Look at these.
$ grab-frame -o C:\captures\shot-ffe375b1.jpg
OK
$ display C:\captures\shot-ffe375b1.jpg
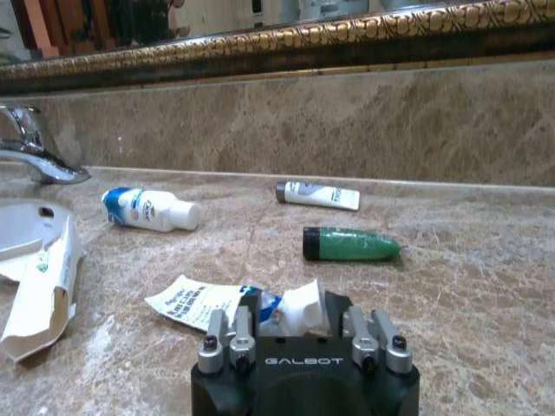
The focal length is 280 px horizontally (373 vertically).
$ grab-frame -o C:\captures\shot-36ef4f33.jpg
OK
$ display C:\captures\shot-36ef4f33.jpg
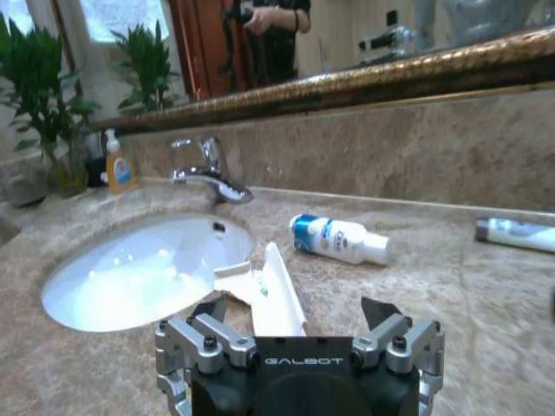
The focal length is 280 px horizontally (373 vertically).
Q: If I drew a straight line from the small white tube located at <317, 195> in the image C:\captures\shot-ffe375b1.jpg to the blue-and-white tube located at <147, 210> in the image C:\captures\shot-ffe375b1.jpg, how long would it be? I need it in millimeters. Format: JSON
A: {"estimate_mm": 225}
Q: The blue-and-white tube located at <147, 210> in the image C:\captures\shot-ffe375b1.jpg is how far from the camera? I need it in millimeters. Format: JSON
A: {"estimate_mm": 366}
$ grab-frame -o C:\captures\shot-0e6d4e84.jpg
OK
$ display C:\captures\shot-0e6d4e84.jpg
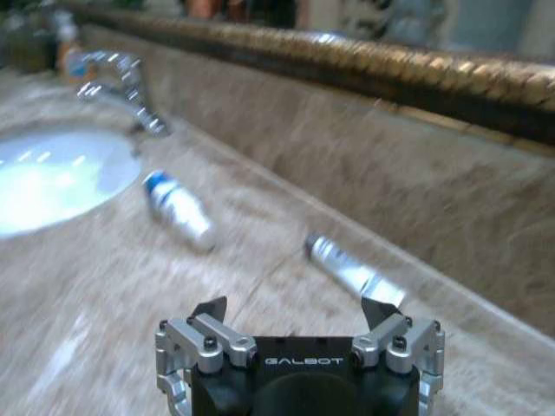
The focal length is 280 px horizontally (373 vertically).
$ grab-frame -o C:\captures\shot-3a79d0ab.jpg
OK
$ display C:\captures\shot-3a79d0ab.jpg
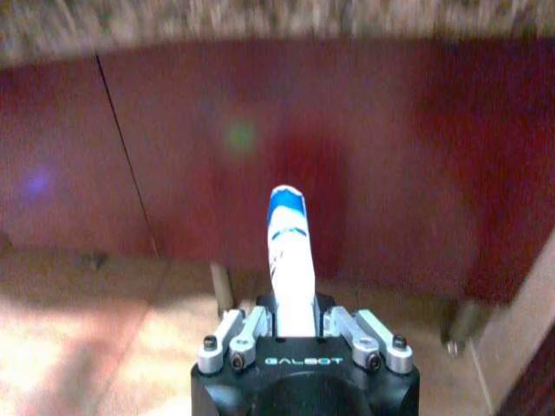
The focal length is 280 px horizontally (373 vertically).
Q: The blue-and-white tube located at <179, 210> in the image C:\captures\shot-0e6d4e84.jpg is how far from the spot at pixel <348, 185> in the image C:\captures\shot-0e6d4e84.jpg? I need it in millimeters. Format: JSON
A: {"estimate_mm": 222}
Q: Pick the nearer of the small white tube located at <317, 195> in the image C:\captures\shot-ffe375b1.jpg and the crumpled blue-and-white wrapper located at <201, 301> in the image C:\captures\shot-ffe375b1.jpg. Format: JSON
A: {"estimate": "crumpled blue-and-white wrapper"}
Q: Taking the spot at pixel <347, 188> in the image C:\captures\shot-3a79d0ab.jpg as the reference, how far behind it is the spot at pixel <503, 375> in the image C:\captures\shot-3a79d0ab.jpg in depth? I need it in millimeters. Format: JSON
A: {"estimate_mm": 83}
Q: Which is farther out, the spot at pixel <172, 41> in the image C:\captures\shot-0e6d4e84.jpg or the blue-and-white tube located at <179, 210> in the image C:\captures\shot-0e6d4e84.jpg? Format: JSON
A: {"estimate": "spot at pixel <172, 41> in the image C:\\captures\\shot-0e6d4e84.jpg"}
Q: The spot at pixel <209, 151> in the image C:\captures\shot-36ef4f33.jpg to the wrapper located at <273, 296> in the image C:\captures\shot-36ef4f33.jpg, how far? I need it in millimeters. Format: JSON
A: {"estimate_mm": 386}
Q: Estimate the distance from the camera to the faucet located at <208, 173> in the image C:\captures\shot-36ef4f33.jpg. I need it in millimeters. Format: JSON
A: {"estimate_mm": 635}
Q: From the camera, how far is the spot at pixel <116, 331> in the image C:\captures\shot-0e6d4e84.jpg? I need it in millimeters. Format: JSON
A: {"estimate_mm": 266}
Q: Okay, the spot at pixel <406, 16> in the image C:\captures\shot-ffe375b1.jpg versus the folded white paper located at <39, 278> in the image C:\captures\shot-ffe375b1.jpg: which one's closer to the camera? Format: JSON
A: {"estimate": "folded white paper located at <39, 278> in the image C:\\captures\\shot-ffe375b1.jpg"}
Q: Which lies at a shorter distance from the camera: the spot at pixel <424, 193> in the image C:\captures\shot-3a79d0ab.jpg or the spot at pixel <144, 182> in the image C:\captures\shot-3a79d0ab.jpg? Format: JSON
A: {"estimate": "spot at pixel <424, 193> in the image C:\\captures\\shot-3a79d0ab.jpg"}
